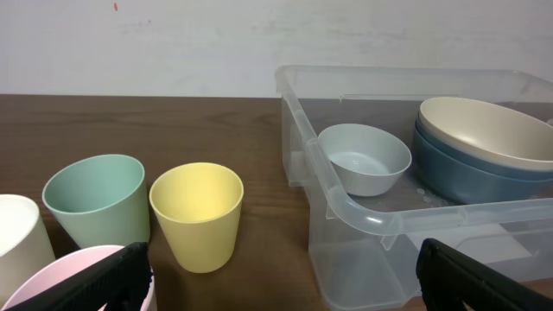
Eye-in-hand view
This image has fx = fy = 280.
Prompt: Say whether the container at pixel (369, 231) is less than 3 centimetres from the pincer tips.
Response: No.

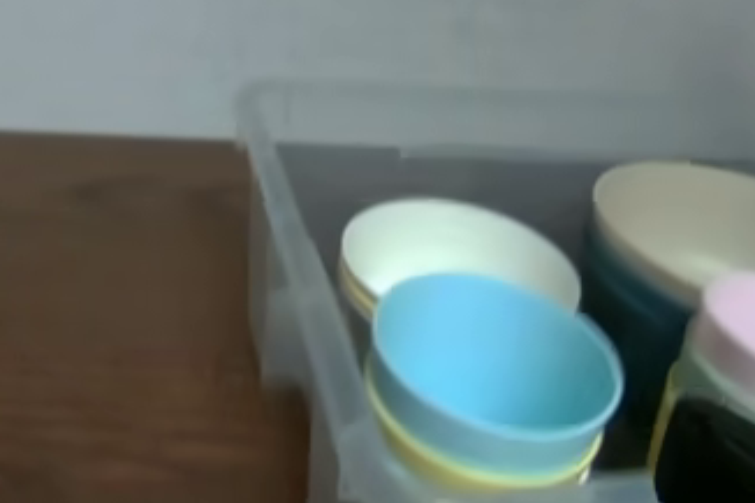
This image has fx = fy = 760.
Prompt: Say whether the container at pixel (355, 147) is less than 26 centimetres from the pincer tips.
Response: No.

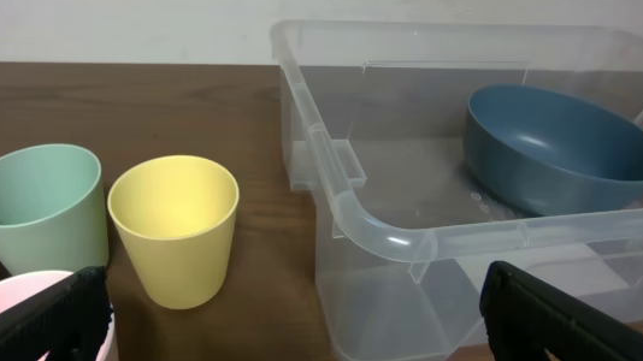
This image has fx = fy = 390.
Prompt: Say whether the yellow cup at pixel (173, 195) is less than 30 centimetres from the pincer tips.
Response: Yes.

